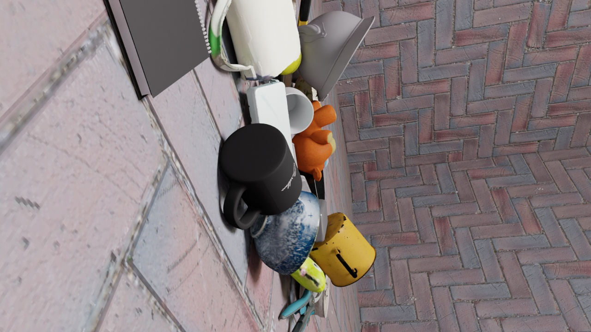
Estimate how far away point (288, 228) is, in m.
0.52
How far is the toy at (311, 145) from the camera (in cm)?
88.2
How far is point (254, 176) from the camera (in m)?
0.46
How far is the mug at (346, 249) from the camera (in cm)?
75.1
